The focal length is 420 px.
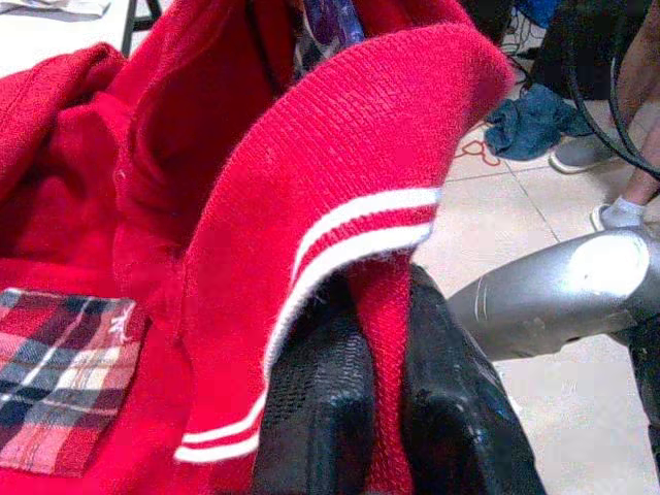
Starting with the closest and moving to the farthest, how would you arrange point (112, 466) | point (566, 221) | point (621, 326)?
point (112, 466) → point (621, 326) → point (566, 221)

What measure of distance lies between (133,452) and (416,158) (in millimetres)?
157

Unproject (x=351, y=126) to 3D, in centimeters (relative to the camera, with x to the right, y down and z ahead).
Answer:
(0.2, -1.8, 6.2)

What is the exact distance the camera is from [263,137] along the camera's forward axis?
70 millimetres

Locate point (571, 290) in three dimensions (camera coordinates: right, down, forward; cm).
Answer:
(20.7, 3.5, 36.3)

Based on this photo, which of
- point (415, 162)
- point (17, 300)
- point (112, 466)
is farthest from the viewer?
point (17, 300)

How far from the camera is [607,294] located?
0.342 metres

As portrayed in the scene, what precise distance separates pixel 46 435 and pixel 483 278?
16.07 inches

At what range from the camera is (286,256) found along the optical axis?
0.071 m

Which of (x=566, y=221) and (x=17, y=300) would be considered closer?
(x=17, y=300)

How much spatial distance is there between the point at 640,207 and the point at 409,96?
1364mm

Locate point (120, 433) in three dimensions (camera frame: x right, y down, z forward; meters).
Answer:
(-0.085, 0.073, 0.164)

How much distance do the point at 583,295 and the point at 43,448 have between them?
0.381 meters

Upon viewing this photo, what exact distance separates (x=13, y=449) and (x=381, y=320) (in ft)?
0.579

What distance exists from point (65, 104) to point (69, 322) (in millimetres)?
108

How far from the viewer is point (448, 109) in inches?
2.56

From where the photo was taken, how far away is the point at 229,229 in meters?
0.086

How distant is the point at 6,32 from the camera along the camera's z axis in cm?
43.2

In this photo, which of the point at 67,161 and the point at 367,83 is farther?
the point at 67,161

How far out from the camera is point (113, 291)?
8.00 inches

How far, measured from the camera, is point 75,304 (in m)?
0.198

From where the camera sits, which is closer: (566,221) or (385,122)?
(385,122)

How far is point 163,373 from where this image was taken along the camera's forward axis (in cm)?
17.8
